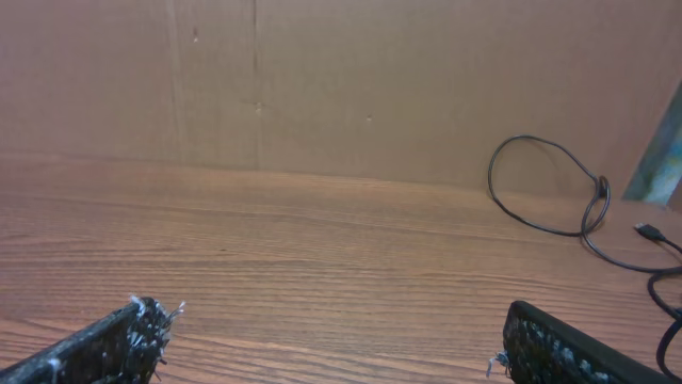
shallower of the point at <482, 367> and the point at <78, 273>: the point at <482, 367>
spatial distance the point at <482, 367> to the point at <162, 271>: 333 millimetres
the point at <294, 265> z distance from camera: 400 millimetres
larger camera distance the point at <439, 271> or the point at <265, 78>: the point at <265, 78>
